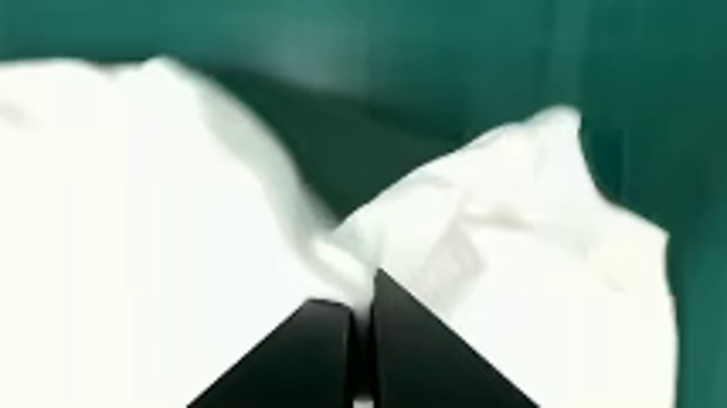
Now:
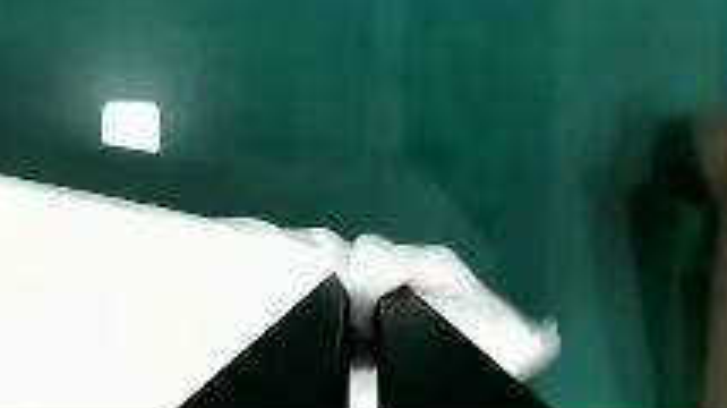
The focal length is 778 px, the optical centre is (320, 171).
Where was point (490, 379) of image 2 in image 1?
on the gripper
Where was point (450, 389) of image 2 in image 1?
on the gripper
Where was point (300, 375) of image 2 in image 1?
on the gripper
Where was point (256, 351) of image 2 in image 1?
on the gripper
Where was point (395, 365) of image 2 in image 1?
on the gripper
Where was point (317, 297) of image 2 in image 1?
on the gripper
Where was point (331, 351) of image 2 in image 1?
on the gripper
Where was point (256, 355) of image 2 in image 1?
on the gripper
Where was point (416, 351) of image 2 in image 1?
on the gripper
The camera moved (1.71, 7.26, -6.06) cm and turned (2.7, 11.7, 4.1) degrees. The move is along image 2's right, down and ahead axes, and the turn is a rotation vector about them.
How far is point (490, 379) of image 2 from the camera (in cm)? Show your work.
Match in image 1: it moves with the camera, so can't triangulate
Estimated depth ≈ 11.4 cm
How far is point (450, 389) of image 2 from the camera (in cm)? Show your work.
Match in image 1: it moves with the camera, so can't triangulate
Estimated depth ≈ 11.1 cm
